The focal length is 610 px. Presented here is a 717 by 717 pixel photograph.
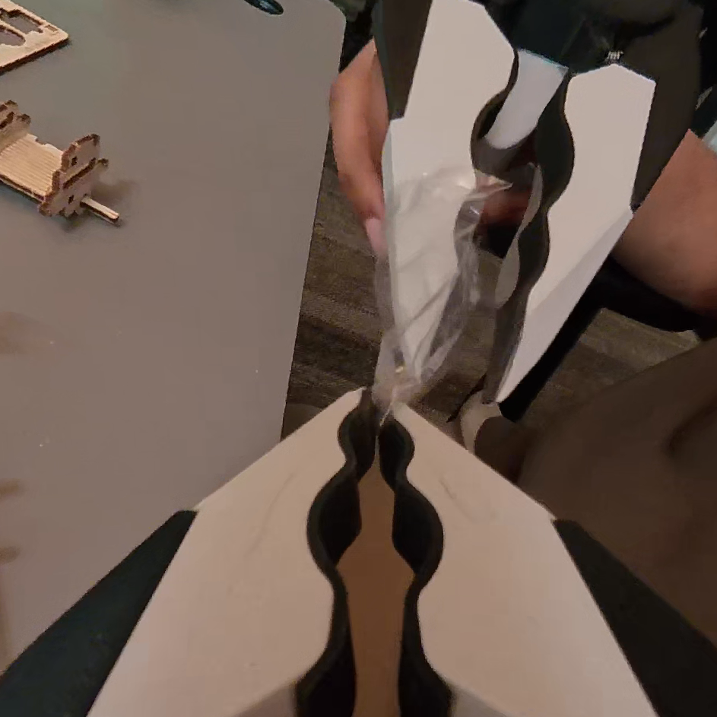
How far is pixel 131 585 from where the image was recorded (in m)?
0.080

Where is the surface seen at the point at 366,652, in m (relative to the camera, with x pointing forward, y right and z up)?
(0.170, 0.003, -0.089)

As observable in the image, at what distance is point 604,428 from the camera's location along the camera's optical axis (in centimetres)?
27.5

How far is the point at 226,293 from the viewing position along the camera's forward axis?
254mm

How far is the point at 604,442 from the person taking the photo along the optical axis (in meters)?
0.266

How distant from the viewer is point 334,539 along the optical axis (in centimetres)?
9.7

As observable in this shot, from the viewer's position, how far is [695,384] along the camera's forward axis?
266 millimetres

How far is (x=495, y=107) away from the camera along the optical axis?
6.95 inches

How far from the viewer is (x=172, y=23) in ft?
1.307

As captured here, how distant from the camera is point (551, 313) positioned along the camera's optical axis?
0.157m
